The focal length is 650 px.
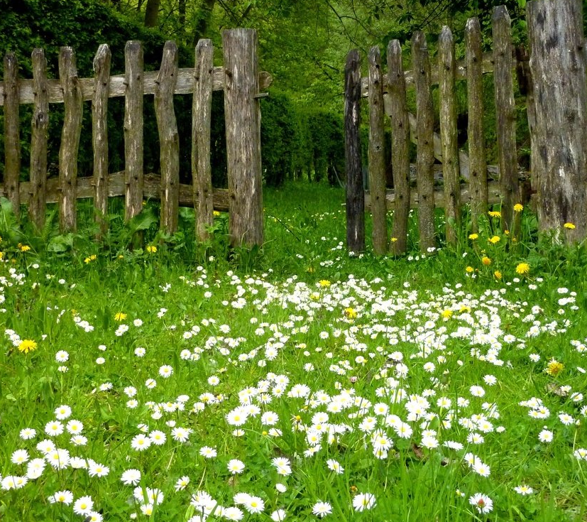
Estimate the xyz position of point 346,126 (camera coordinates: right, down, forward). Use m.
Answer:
(0.55, -1.41, 6.81)

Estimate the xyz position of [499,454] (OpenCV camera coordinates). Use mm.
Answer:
(758, 712, 2399)

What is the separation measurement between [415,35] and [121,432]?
503 cm

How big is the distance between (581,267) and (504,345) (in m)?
1.95

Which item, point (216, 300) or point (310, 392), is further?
point (216, 300)

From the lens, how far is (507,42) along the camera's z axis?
591cm

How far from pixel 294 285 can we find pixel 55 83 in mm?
3149

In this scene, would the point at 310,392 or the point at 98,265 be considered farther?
the point at 98,265

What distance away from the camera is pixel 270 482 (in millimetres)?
2191

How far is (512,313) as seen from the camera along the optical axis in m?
4.31

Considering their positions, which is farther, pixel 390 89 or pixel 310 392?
pixel 390 89

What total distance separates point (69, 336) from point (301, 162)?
50.9ft

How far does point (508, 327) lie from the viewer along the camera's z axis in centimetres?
393

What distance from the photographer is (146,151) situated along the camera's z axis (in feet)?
34.8

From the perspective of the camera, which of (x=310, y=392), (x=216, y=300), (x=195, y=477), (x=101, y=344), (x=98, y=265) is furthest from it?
(x=98, y=265)

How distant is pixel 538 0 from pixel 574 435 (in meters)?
4.65

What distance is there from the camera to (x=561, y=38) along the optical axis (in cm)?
576

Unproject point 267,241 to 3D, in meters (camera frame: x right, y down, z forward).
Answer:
(-0.26, -0.20, 6.54)

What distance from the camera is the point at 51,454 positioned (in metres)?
2.02

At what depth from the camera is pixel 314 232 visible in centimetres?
834

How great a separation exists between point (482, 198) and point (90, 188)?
3.76 meters

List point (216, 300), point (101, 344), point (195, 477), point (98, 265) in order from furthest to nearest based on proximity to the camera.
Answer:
point (98, 265)
point (216, 300)
point (101, 344)
point (195, 477)

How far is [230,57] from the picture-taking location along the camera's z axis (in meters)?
6.11
